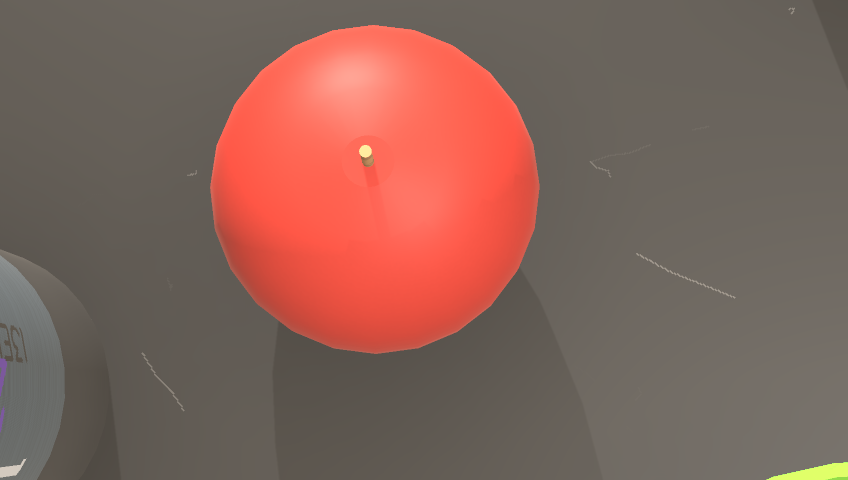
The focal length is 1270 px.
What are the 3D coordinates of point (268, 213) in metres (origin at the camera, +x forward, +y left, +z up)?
(0.268, 0.033, 0.006)

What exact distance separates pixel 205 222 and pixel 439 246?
0.090 m

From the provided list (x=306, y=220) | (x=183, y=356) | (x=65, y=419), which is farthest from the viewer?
(x=183, y=356)

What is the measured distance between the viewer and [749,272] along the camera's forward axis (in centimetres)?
33.0

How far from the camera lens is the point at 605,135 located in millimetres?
335

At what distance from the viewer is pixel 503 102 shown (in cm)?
28.3

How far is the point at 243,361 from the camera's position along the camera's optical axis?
328 millimetres

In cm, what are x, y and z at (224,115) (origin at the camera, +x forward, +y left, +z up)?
(33.7, 5.3, 3.3)

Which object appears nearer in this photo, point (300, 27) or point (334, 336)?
point (334, 336)

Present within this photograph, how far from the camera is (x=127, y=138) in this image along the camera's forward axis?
33.6 cm

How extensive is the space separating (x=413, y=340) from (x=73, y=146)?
115 millimetres

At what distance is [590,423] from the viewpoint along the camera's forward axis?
32.5 centimetres

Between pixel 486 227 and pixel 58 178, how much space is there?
0.419 feet

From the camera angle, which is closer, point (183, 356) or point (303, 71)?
point (303, 71)

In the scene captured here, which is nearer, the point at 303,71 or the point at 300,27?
the point at 303,71

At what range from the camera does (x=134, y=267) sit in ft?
1.088

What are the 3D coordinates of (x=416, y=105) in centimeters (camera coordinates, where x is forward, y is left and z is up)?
(26.7, 0.2, 2.8)

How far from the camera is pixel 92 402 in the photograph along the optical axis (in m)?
0.312

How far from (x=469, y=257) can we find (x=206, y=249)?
0.090 meters

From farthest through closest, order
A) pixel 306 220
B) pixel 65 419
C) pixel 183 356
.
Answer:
pixel 183 356
pixel 65 419
pixel 306 220

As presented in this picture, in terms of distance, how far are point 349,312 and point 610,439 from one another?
90mm

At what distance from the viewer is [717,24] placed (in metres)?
0.339

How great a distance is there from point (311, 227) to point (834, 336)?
14.7 centimetres
